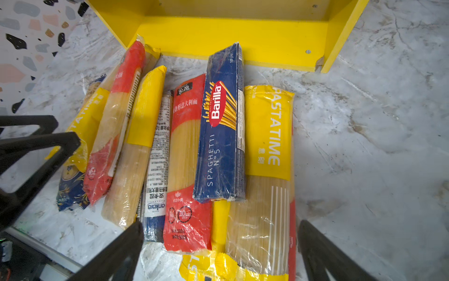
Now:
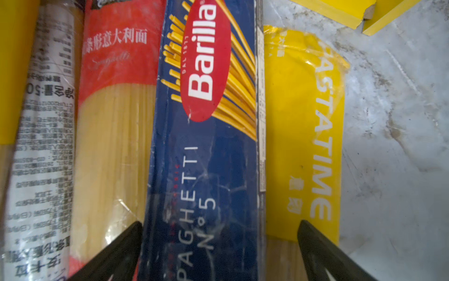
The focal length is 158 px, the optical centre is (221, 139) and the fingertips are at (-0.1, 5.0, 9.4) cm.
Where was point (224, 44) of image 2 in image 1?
[223, 99]
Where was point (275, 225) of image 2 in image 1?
[252, 169]
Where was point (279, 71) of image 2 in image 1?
[253, 104]
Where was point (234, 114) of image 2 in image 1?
[227, 122]
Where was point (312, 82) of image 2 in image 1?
[269, 106]
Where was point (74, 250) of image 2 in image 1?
[169, 189]
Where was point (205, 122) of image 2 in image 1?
[217, 126]
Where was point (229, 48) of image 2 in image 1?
[225, 100]
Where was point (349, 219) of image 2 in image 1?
[324, 188]
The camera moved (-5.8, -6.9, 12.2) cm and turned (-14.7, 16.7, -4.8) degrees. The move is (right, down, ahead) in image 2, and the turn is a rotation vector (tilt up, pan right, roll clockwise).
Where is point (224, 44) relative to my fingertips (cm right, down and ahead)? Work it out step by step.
Match in image 1: (223, 99)
Lens distortion: small
Corrected for the turn = (223, 99) rotated by (14.7, -16.7, 4.8) degrees = (179, 47)
Parallax in x = 179 - 224 = -45 px
Pixels from centre = 179 - 221 = -42 px
Depth = (focal length * move right - pixels from centre * move ahead) / parallax = (158 * (-5.8) - (-42) * 12.2) / (-45) = (-916.4 - (-512.4)) / (-45) = -404 / (-45) = 9.0 cm
Right of the camera ≈ 0.2 cm
Down from the camera ≈ -5.1 cm
From the fingertips = (right, down, depth) - fingertips = (0.2, -5.1, 9.0) - (-0.1, 5.0, 9.4) = (0.3, -10.1, -0.4) cm
Would the fingertips close on that exact spot? no
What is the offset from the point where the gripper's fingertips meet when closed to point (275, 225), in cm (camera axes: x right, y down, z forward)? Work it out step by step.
Match in image 1: (252, 169)
Lens distortion: small
Corrected for the turn = (252, 169) rotated by (14.7, -16.7, 4.8) degrees = (204, 128)
Parallax in y = 128 - 225 = -97 px
Pixels from centre = 128 - 139 = -11 px
Depth = (focal length * move down - pixels from centre * move ahead) / parallax = (158 * (-6.9) - (-11) * 12.2) / (-97) = (-1090.2 - (-134.2)) / (-97) = -956 / (-97) = 9.9 cm
Right of the camera ≈ 3.4 cm
Down from the camera ≈ 5.1 cm
From the fingertips = (right, down, depth) - fingertips = (3.4, 5.1, 9.9) - (-0.1, 5.0, 9.4) = (3.5, 0.1, 0.5) cm
Would the fingertips close on that exact spot? maybe
